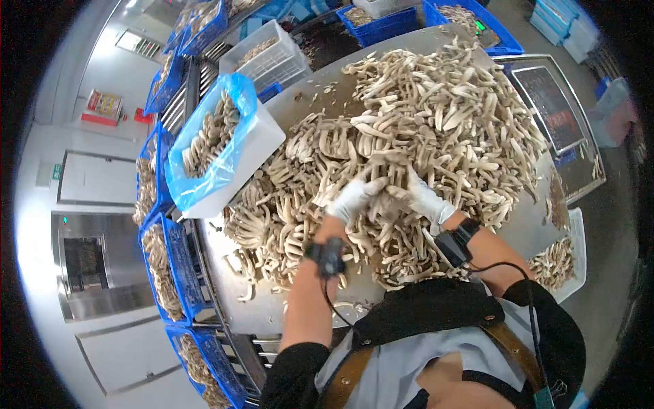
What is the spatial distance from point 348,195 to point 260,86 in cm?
155.0

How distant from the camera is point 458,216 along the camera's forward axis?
0.45 metres

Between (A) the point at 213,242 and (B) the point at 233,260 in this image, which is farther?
(A) the point at 213,242

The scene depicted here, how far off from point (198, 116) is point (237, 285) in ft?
2.20

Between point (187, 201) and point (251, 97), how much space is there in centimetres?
35.5

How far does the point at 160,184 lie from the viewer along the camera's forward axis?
799mm

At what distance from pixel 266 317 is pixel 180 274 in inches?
18.84

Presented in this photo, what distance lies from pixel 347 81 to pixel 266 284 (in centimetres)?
79.1

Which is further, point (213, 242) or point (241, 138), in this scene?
point (213, 242)

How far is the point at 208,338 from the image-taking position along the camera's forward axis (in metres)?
0.76

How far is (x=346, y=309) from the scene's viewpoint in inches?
23.42

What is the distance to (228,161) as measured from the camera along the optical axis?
468 mm

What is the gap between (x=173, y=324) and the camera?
2.446 ft

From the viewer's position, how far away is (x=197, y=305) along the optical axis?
812 millimetres

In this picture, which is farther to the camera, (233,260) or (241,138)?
(233,260)

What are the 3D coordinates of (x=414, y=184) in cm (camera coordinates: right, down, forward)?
(16.8, -5.5, 40.9)

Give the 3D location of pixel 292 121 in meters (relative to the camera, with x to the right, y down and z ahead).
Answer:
(-0.151, -0.326, 0.706)

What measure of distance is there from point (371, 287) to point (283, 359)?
388 millimetres

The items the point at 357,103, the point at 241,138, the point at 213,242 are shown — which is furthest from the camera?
the point at 213,242

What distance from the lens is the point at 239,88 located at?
1.543 ft

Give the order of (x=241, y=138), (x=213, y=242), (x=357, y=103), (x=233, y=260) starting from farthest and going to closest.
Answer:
(x=213, y=242)
(x=233, y=260)
(x=357, y=103)
(x=241, y=138)

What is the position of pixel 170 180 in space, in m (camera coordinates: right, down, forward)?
(-0.563, -0.105, 0.556)

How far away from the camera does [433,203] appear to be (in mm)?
383
